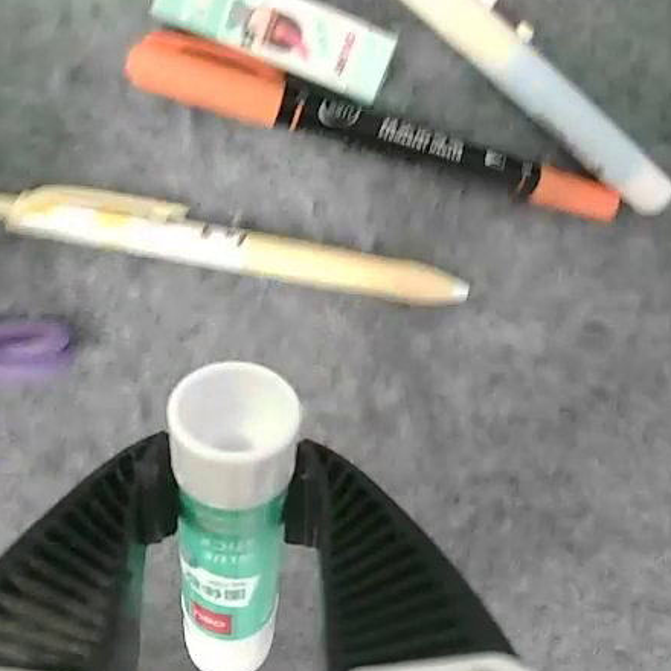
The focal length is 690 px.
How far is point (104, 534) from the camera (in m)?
0.102
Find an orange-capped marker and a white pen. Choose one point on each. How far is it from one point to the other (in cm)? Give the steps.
Orange-capped marker: at (208, 75), depth ≈ 18.6 cm
White pen: at (458, 14), depth ≈ 18.1 cm
Gap across the image ≈ 6.8 cm
Depth gap = 18.6 - 18.1 = 0.5 cm
Distance = √(gap across the image² + depth gap²) = √(6.8² + 0.5²) = 6.8 cm
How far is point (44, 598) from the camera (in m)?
0.088
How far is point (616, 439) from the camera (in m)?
0.235
